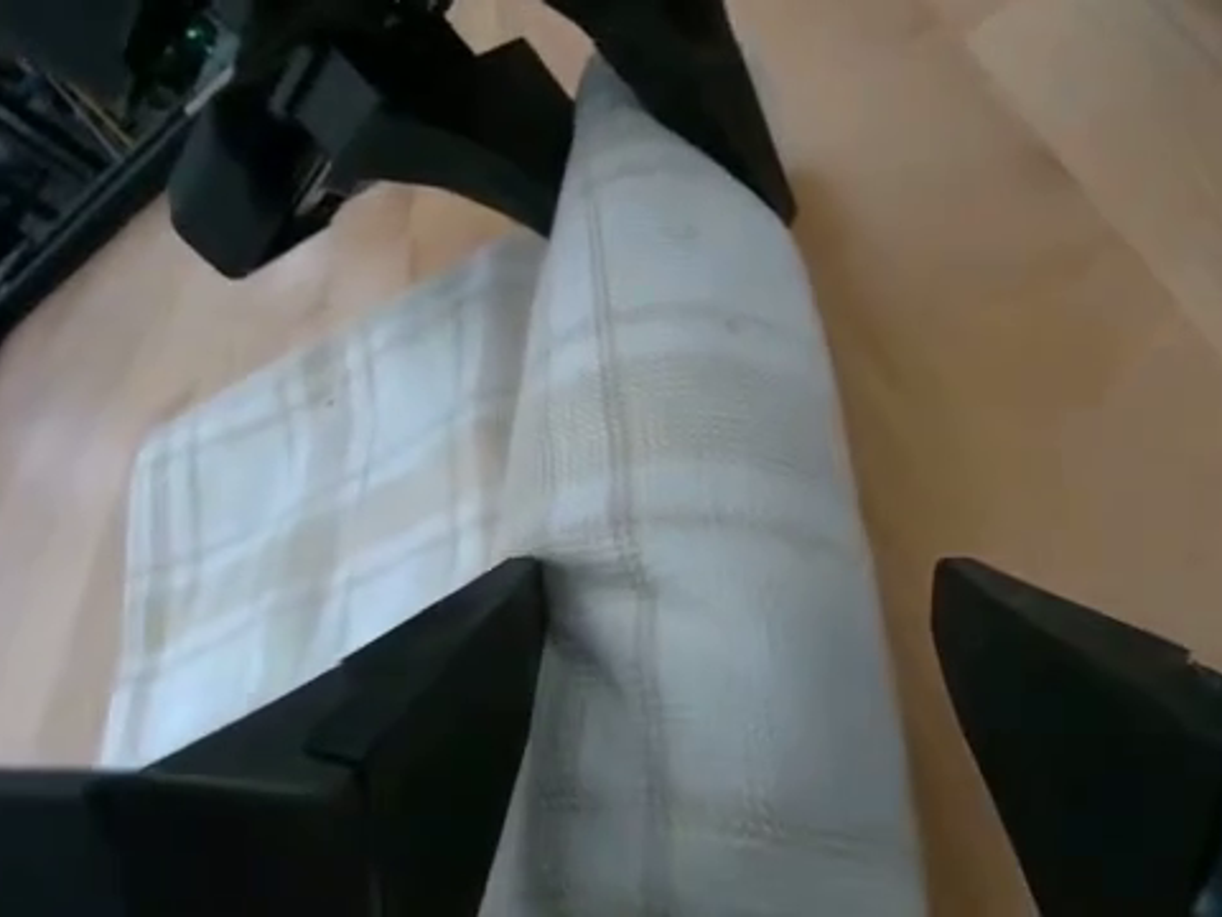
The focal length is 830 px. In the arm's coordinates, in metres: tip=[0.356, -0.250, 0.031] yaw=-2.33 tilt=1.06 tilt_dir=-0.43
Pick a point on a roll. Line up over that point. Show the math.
Roll: pixel (681, 459)
Where the gripper would land: (737, 610)
Error right in the image ~ -0.004 m
Error up in the image ~ 0.021 m
Image right, in the arm's axes = (cos(yaw), sin(yaw)) = (cos(-2.33), sin(-2.33)) = (-0.688, -0.725)
Image up, in the arm's axes = (-sin(yaw), cos(yaw)) = (0.725, -0.688)
Move = error right * image right + error up * image up = -0.004 * (-0.688, -0.725) + 0.021 * (0.725, -0.688) = (0.018, -0.012) m
Goal = tip + move = (0.356, -0.250) + (0.018, -0.012) = (0.374, -0.262) m
Length of the move = sqrt(0.018**2 + (-0.012)**2) = 0.022 m
Lined up before the move (within 0.02 m)? 0.022 >= 0.02, so no
